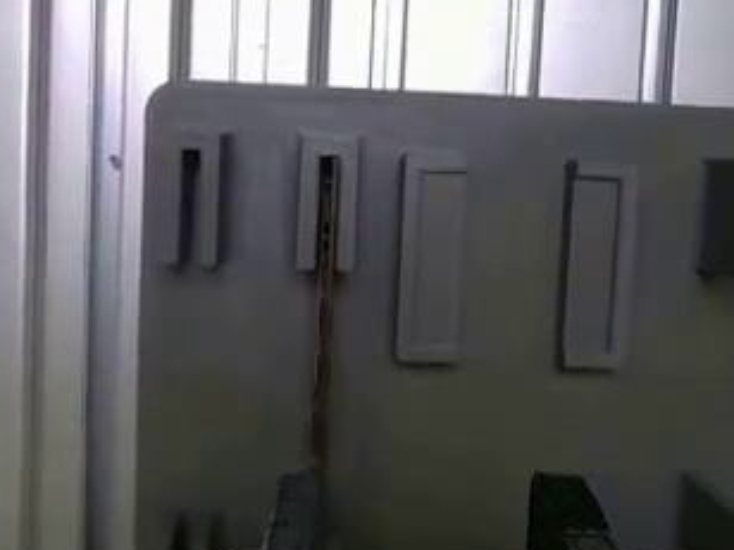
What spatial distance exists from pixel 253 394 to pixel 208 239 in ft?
0.165

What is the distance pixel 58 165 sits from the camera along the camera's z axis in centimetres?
26.8

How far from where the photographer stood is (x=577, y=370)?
0.897ft

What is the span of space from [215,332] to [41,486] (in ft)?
0.235

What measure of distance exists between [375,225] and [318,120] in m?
0.033

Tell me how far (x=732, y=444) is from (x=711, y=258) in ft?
0.190

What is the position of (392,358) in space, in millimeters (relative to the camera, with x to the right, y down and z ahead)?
(7, 24, 270)

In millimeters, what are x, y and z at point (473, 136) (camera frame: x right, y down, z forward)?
(30, -39, 263)

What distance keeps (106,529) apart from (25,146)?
0.115 metres

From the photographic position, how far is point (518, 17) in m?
0.270

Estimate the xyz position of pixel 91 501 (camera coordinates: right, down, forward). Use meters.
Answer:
(-0.082, 0.067, 0.279)

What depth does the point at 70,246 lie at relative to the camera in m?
0.271

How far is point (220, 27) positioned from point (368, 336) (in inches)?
3.84

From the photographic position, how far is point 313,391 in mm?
270

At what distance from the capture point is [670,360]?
27.5 cm

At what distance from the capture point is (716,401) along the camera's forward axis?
277 mm

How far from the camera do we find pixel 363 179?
262 mm

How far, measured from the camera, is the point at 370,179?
0.860 ft
